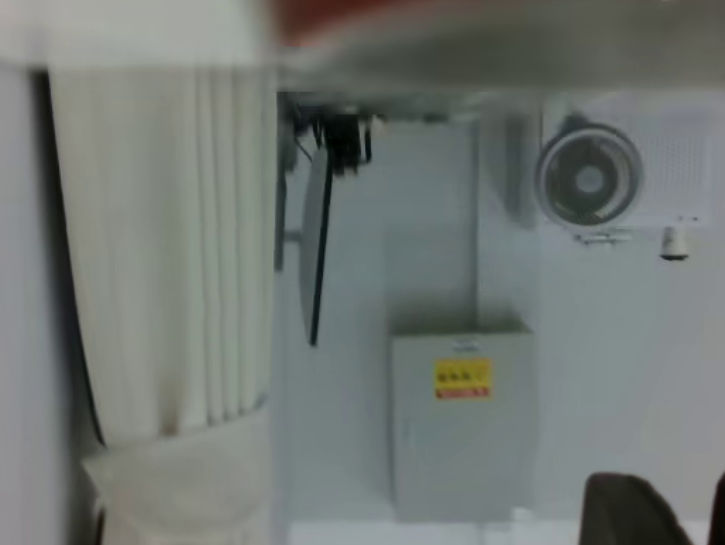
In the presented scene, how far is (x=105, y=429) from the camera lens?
2.410 feet

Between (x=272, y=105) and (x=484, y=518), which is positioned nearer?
(x=272, y=105)

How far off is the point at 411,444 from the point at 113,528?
2.539m

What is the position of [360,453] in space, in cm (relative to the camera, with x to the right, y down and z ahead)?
(-0.8, 69.0, 323.8)

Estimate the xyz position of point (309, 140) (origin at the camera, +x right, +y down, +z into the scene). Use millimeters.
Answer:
(-127, -316, 2065)

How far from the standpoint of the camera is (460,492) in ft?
10.648

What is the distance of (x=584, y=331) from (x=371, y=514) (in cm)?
106.1

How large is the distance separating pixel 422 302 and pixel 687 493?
123.6 cm

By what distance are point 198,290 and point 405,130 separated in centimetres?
240.2

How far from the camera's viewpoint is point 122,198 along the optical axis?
701mm

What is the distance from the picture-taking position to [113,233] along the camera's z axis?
70.4 cm

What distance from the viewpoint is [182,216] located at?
2.354ft

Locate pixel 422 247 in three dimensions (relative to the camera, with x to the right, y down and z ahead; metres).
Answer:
(0.218, -0.090, 3.126)

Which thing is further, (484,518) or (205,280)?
(484,518)

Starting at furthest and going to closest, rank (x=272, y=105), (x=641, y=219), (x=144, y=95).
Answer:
(x=641, y=219), (x=272, y=105), (x=144, y=95)

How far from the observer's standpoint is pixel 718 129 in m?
3.058

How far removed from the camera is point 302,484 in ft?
10.731

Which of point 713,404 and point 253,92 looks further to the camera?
point 713,404

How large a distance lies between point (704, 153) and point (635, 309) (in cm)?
59.5

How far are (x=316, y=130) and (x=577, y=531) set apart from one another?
80.71 inches

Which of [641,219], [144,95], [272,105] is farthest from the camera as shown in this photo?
[641,219]

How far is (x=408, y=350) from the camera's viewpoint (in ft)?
10.350

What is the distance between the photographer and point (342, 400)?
321.1 centimetres
